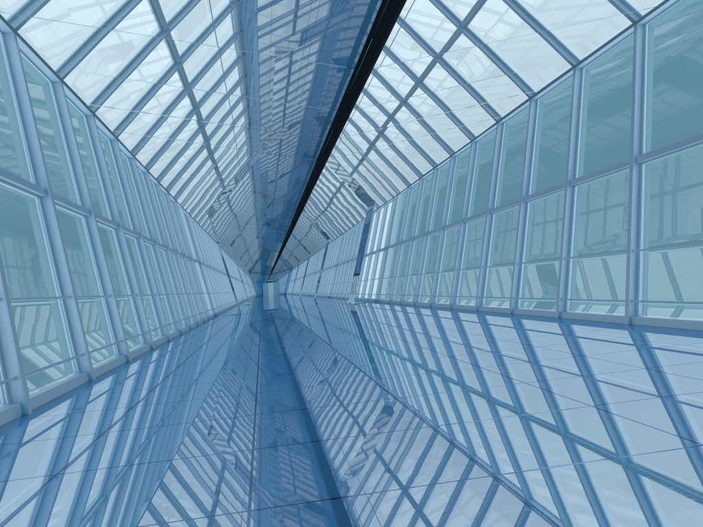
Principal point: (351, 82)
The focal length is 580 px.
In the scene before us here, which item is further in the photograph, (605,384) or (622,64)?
(622,64)

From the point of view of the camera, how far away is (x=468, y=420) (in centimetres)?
343

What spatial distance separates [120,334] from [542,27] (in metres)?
7.70

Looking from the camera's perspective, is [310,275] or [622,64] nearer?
[622,64]

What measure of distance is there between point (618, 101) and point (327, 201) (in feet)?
98.8

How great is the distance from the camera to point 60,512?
97.0 inches

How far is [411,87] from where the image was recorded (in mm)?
9411

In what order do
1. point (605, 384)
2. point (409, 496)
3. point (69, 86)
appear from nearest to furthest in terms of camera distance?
point (409, 496) < point (605, 384) < point (69, 86)

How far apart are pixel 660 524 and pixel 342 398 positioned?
2.92 m

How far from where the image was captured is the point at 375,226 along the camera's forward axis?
26159 millimetres

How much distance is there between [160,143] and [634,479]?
12.6 metres

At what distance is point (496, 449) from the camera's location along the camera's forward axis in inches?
111

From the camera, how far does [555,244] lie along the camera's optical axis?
110ft

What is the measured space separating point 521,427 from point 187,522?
184 cm

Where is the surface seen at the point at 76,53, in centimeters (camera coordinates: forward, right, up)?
(853, -403, 43)

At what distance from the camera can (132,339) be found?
61.3 feet

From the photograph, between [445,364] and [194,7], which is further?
[194,7]

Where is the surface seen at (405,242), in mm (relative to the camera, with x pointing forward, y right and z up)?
(22656, 2101, -6244)

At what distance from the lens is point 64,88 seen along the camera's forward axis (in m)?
10.1

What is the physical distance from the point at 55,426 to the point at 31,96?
31.4 metres

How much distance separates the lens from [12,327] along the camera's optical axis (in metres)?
5.07

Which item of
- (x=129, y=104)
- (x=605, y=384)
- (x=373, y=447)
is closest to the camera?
(x=373, y=447)

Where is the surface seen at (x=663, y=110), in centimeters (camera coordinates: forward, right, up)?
(4393, 2358, -214)
